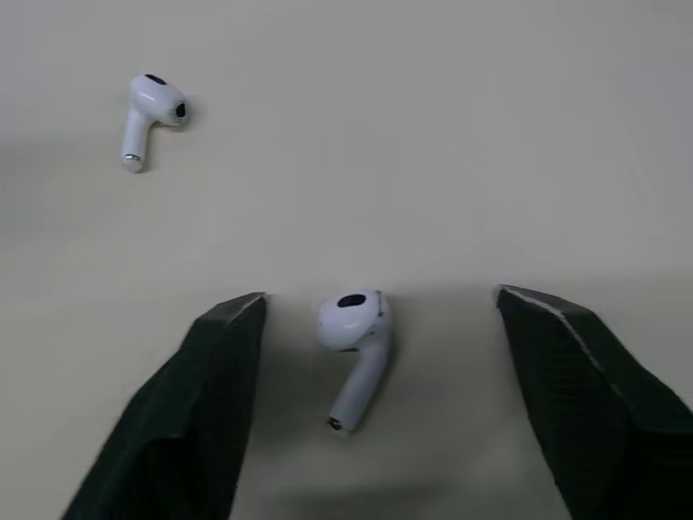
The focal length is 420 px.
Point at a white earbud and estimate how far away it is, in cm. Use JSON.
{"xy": [354, 320], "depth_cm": 8.7}
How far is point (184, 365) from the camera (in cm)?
6.7
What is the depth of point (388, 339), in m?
0.092
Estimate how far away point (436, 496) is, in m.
0.086
